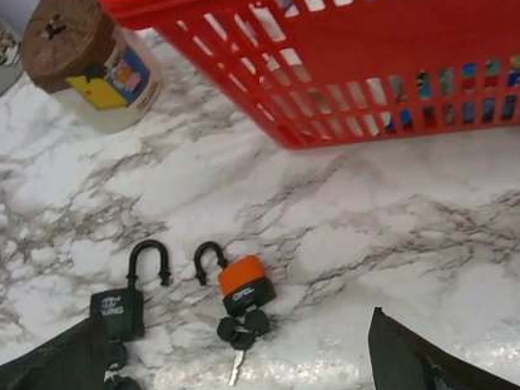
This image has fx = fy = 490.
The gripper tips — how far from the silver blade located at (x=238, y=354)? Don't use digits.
thirty centimetres
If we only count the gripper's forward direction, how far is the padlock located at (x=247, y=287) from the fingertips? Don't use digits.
eighteen centimetres
